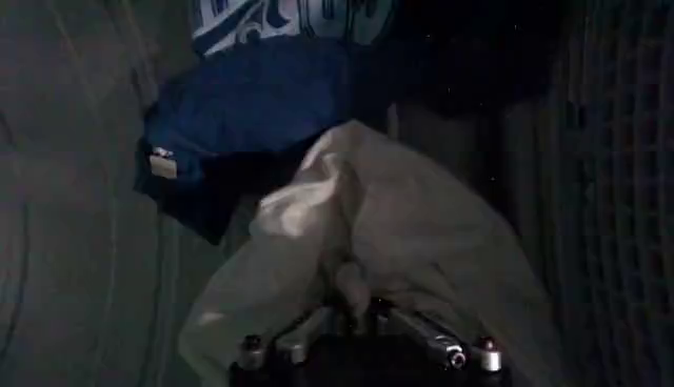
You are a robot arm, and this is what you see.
From where this photo was taken, how far away is the steel drum located at (74,263)?
A) 36.3 centimetres
B) 18.6 centimetres
Answer: A)
Which of point (192,288) or point (472,156) is the shorter distance from the camera?
A) point (192,288)
B) point (472,156)
Answer: B)
Please tell me the depth of point (100,146) as seen from the camera.
A) 5.7 centimetres
B) 18.8 centimetres
C) 34.2 centimetres
D) 10.3 centimetres
Answer: C)
